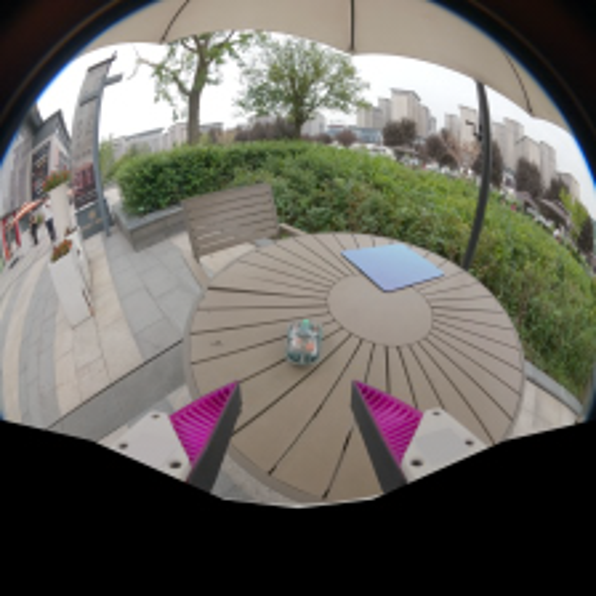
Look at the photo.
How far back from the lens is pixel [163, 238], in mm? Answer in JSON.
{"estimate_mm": 2624}
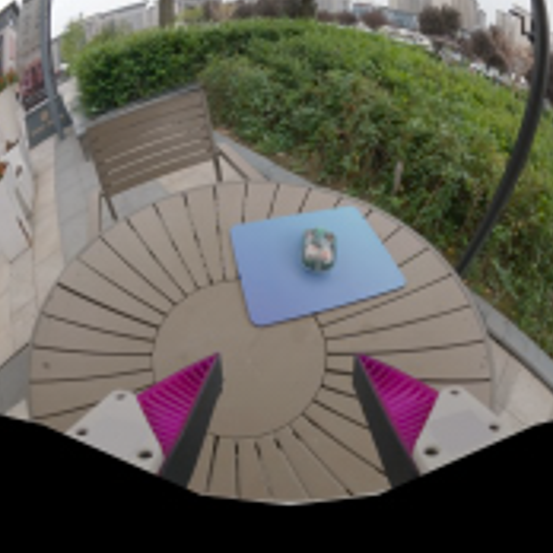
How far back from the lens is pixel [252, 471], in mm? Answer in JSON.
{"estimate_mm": 270}
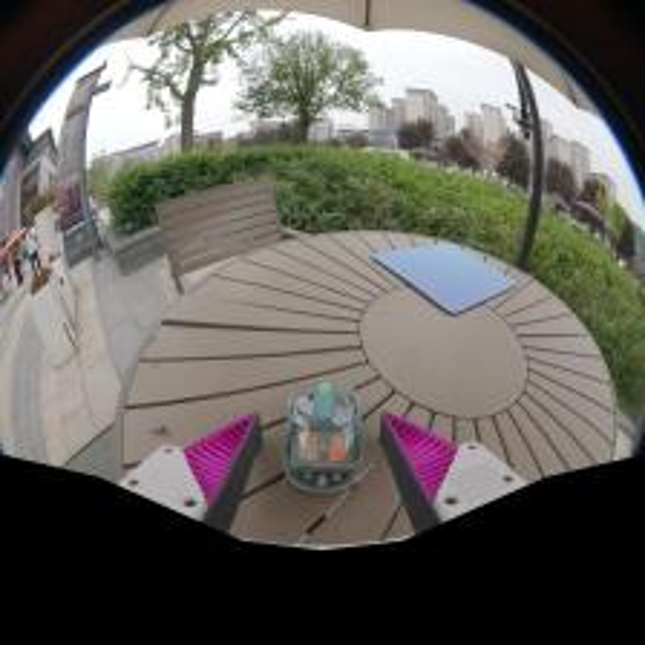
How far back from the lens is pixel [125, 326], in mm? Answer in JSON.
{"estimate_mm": 1468}
